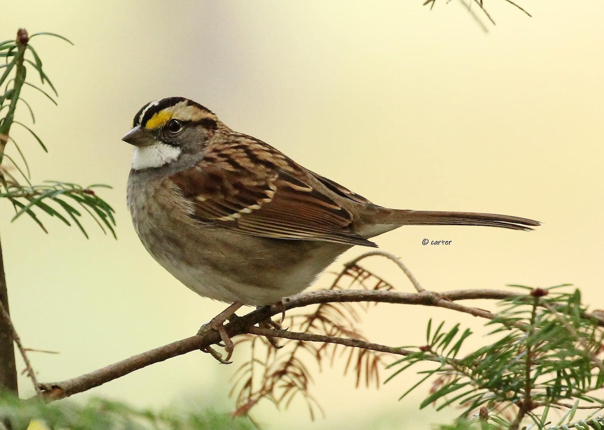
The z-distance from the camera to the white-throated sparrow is 44.9 centimeters.
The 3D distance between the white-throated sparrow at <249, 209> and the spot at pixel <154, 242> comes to 4.3 centimeters.
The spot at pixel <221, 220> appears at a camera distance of 44.4 centimeters.
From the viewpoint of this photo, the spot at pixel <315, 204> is 45.3 centimeters away.
